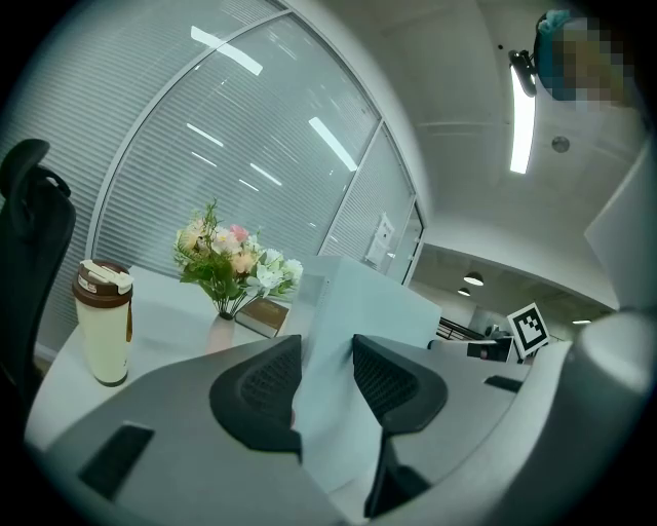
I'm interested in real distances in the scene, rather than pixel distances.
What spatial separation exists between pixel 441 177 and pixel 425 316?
10.647 ft

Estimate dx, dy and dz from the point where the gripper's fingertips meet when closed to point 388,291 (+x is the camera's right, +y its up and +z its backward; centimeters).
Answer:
(4.5, 2.6, -1.8)

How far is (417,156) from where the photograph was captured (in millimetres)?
1659

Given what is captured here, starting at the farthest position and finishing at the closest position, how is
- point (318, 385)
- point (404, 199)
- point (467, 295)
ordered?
point (467, 295) → point (404, 199) → point (318, 385)

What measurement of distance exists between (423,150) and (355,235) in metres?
1.881

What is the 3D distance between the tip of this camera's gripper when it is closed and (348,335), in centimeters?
1.0

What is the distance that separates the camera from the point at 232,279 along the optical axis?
0.235 metres

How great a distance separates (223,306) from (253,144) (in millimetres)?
700

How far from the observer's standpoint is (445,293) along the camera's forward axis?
5333 millimetres

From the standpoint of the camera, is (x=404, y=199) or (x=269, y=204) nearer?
(x=269, y=204)

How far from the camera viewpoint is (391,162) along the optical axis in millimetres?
1345

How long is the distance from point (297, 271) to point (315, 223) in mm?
677

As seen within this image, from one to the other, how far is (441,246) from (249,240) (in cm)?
307.7

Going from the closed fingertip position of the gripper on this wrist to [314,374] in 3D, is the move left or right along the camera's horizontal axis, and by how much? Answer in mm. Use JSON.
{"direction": "left", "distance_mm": 18}

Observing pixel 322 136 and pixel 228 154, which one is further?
pixel 322 136

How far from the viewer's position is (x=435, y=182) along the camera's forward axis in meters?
2.385

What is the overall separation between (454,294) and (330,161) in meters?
6.913

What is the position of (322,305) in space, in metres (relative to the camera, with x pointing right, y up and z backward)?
(-0.004, -0.033, -0.109)

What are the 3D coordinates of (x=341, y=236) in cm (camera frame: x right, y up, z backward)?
(9.9, 17.1, -112.7)

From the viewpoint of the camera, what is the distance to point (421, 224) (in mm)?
2493

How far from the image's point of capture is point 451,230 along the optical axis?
238.4 centimetres

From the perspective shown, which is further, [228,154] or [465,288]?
[465,288]

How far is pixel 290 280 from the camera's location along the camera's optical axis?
307mm

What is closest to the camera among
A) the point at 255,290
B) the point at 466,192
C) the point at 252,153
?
the point at 255,290

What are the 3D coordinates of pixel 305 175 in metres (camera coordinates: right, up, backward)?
(-0.125, 0.474, -0.801)

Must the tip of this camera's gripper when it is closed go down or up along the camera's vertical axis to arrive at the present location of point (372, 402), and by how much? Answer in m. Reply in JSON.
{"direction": "down", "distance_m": 0.042}

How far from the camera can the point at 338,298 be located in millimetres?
110
